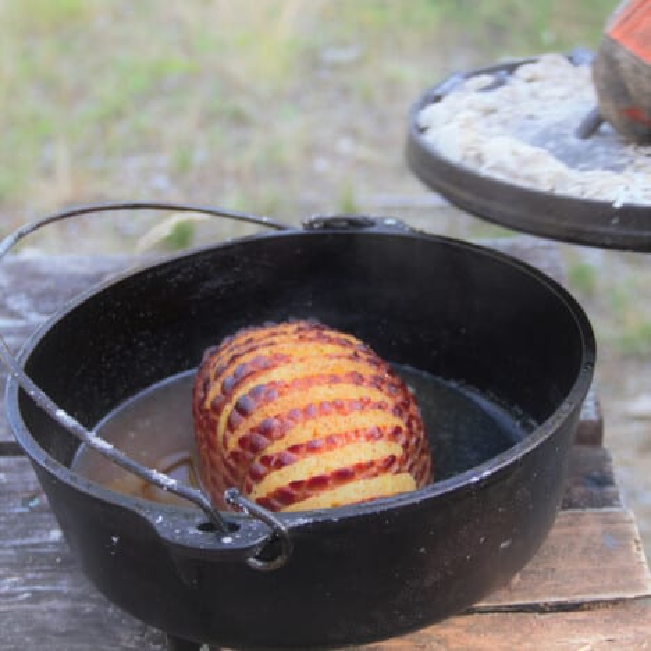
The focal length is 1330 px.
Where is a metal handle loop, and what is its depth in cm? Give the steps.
Pixel: (267, 520)
Endpoints: (235, 488), (284, 564)
Apparent size = √((284 − 235)² + (564 − 488)²) = 90 px
Physical size ≈ 4.3 cm
Distance = focal length × physical size ÷ apparent size = 1330 × 4.3 ÷ 90 = 63.5 cm
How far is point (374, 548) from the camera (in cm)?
66.1
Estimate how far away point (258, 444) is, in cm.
75.2
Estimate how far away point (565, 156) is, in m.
0.81
